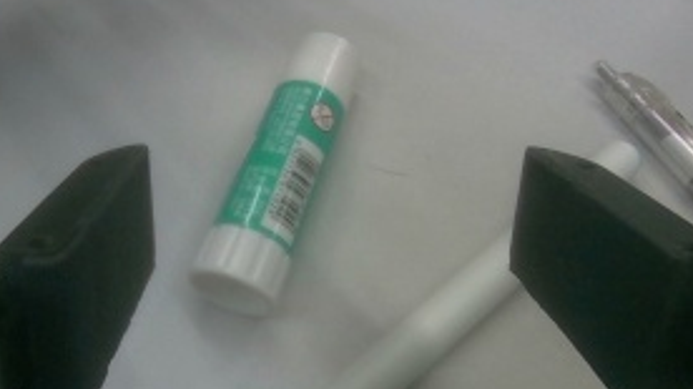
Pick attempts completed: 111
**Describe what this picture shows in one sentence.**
A glue stick with a green label lies on a pale surface near a long white stick-like object and a clear and silver pen, with two dark gripper fingers at the sides.

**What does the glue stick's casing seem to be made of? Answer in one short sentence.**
It seems to be made of plastic.

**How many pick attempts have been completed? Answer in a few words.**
111 pick attempts

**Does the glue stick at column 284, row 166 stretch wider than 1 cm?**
Yes

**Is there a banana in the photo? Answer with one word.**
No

